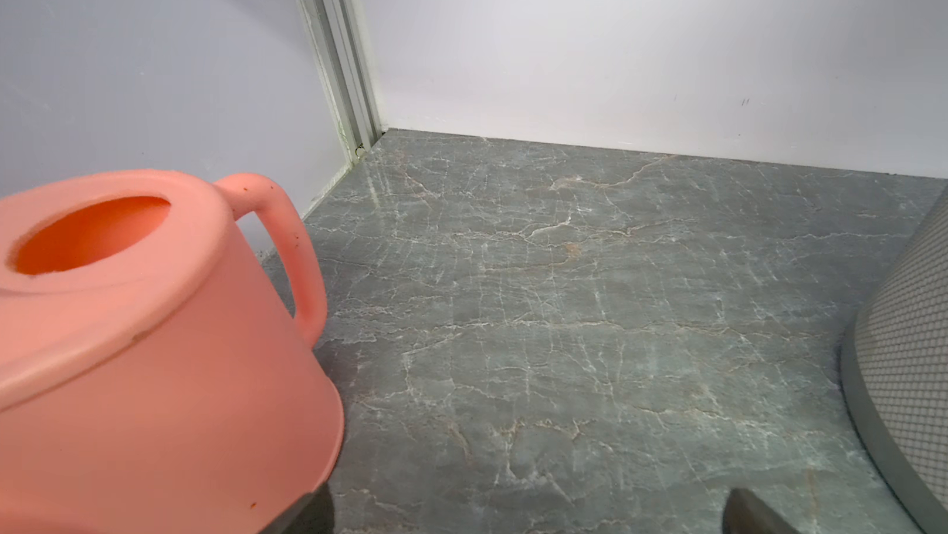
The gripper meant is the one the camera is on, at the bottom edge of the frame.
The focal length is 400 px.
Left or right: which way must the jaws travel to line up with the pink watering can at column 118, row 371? It's left for the pink watering can at column 118, row 371.
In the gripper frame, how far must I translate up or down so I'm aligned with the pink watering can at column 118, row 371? It's 26 mm up in the gripper's frame.
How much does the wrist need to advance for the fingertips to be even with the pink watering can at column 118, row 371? The pink watering can at column 118, row 371 is 20 mm ahead.
